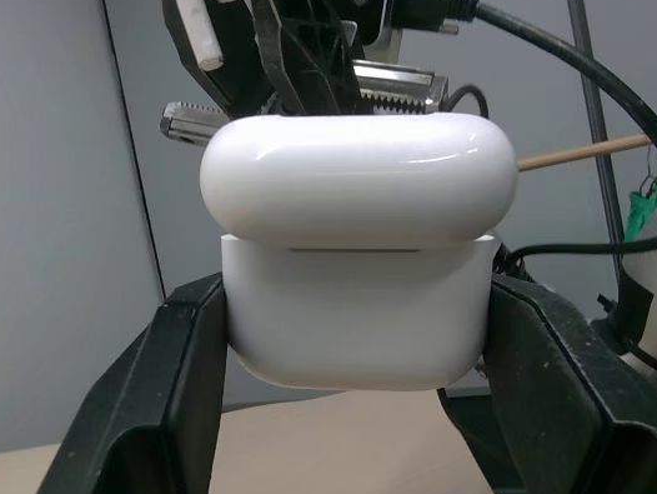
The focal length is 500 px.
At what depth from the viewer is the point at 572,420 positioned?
0.064 meters

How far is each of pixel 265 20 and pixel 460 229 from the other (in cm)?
7.2

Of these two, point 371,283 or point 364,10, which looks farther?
point 364,10

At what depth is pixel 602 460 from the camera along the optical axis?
0.061m

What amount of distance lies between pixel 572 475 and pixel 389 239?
41 mm

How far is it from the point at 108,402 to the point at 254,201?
0.035 m

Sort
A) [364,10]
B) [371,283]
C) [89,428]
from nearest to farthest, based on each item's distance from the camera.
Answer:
[89,428]
[371,283]
[364,10]

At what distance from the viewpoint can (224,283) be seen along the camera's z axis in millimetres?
94

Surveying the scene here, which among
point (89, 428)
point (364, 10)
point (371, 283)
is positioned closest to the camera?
point (89, 428)

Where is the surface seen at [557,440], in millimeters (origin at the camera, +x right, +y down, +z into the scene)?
(31, 26, 67)

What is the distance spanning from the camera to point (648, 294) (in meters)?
0.290

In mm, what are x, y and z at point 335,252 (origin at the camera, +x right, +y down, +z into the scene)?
(1, 1, 86)

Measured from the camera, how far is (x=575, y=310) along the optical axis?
76mm

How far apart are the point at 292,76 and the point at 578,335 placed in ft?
0.291

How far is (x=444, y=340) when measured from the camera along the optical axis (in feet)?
0.287

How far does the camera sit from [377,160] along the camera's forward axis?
7.4cm

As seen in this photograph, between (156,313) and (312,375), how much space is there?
3.1 centimetres

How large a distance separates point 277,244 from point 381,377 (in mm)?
31

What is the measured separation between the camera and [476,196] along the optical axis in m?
0.074

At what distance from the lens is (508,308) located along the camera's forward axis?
84 millimetres

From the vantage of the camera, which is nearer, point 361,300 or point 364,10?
point 361,300

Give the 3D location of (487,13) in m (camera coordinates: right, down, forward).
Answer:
(0.056, -0.083, 0.179)
